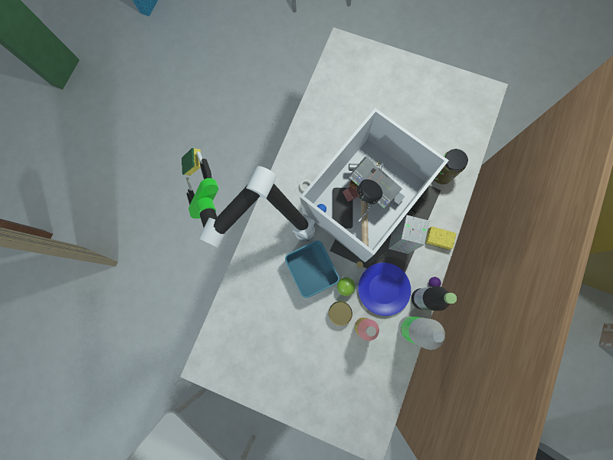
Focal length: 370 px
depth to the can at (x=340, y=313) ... 1.29 metres.
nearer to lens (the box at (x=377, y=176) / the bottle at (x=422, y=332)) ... The bottle.
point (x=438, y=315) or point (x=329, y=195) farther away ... Point (x=438, y=315).
